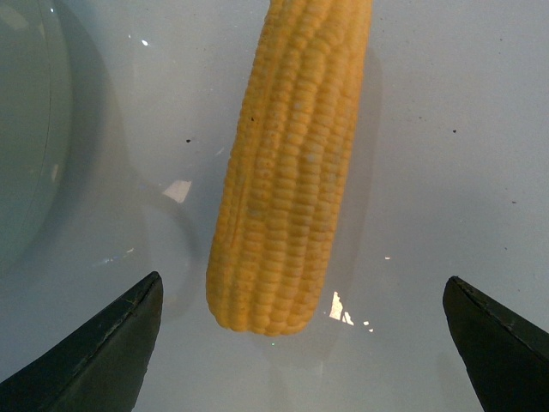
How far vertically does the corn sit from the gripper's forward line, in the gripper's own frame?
up by 2.6 cm
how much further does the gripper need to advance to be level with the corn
4.0 cm
